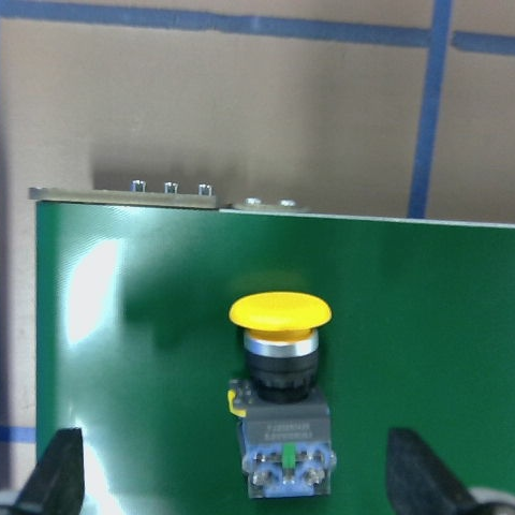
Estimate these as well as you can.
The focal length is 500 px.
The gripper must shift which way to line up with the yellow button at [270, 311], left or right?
right

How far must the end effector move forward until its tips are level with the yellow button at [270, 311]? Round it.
0.05 m

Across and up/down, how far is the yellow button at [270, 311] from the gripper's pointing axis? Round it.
right 0.02 m and up 0.03 m

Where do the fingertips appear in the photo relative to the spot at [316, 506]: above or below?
above

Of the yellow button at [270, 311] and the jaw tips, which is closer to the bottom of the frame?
the jaw tips

